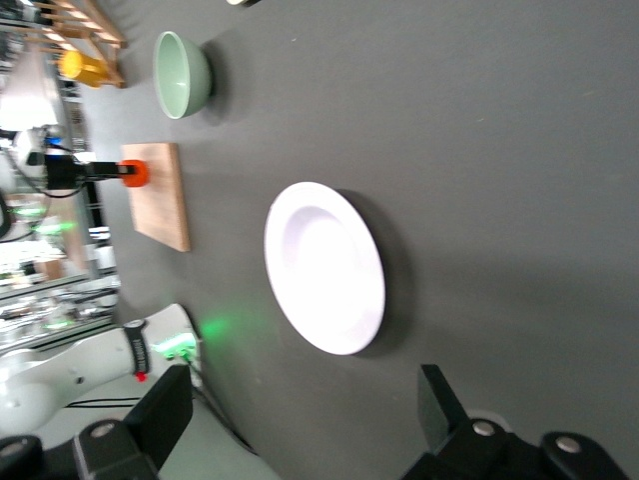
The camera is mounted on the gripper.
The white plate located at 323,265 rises 34 millimeters from the tabletop.
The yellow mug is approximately 63 millimeters in width.
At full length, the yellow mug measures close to 118 millimeters.
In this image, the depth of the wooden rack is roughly 1018 millimeters.
